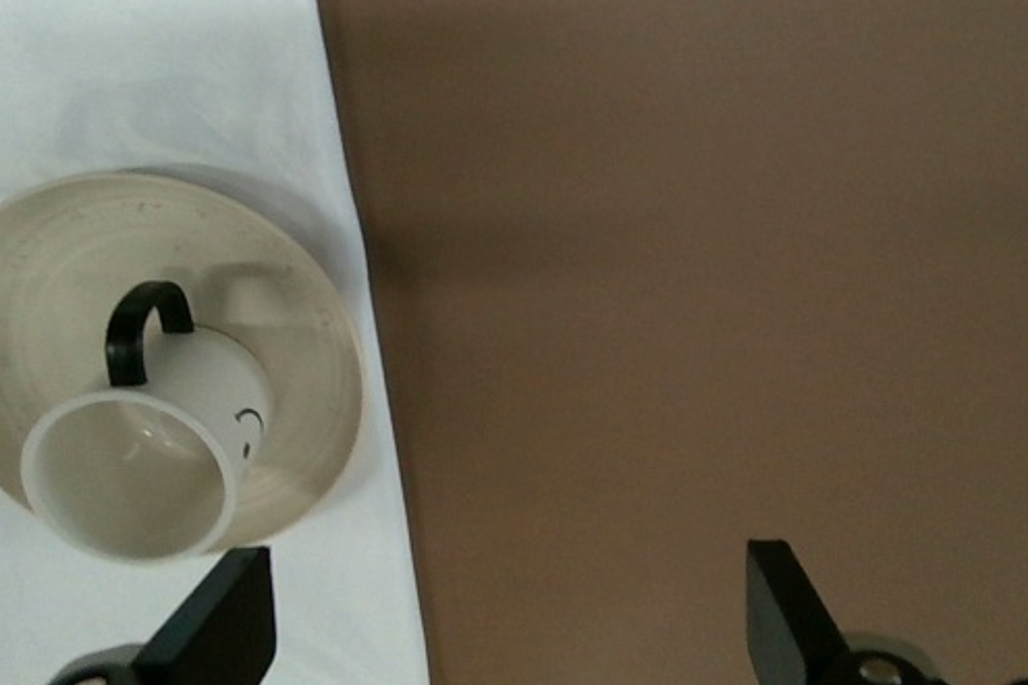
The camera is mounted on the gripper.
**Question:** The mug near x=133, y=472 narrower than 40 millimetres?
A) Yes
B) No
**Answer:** B

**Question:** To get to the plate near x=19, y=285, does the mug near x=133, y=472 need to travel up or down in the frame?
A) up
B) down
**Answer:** A

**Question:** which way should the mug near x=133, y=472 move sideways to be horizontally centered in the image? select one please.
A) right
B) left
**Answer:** A

